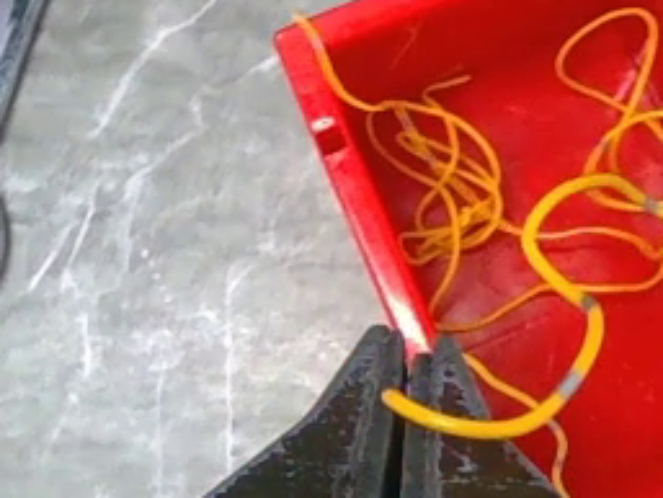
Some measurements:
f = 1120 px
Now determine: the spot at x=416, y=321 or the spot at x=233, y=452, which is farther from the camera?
spot at x=233, y=452
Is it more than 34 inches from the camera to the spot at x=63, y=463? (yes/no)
No.
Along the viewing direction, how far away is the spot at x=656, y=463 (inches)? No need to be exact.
14
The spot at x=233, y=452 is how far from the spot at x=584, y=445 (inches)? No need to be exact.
4
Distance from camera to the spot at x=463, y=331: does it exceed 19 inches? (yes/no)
No.
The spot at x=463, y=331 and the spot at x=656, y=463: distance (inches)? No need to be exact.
3
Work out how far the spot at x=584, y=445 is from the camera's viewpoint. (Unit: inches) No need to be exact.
14
